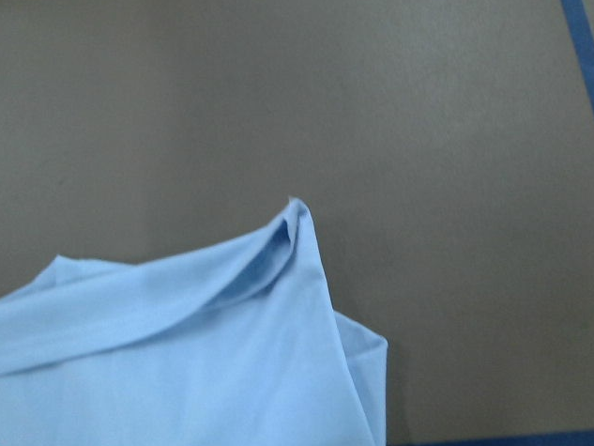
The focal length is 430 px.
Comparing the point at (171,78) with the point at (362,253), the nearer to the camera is the point at (362,253).
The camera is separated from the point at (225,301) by 9.6 inches.
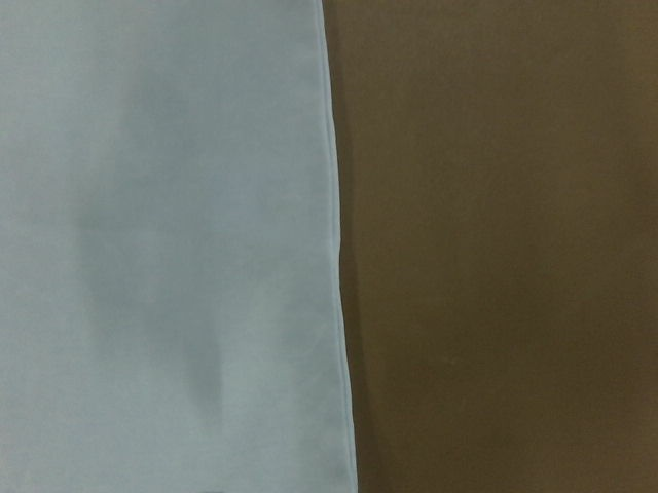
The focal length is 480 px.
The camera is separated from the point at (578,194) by 7.0 inches.
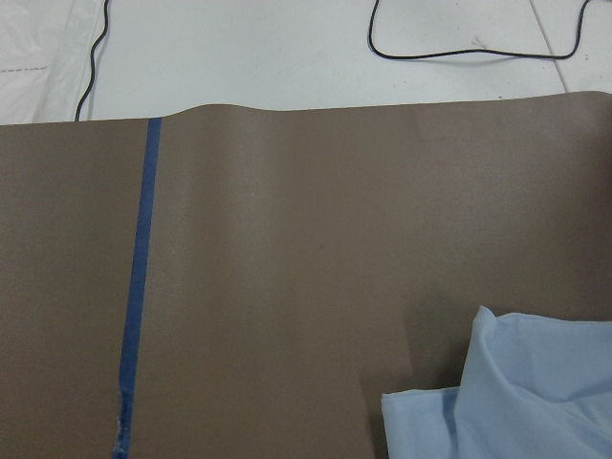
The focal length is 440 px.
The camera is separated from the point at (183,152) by 13.1 inches.
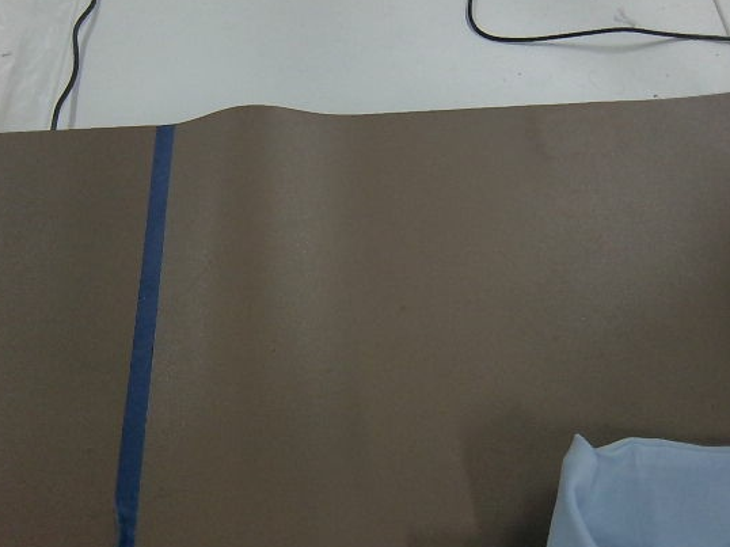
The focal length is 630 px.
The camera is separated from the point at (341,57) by 20.3 inches.
